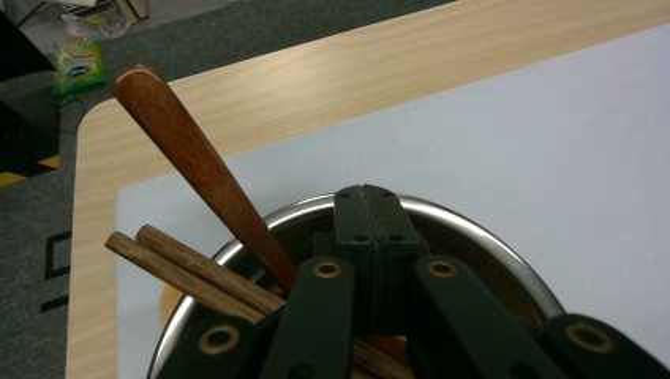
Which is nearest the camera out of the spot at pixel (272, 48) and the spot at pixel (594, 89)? The spot at pixel (594, 89).
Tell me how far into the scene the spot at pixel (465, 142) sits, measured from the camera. 19.3 centimetres.
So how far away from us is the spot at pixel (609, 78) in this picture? 20.6 centimetres.
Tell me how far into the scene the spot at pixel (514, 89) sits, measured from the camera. 20.7 centimetres.
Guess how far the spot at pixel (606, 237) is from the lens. 16.4 centimetres.
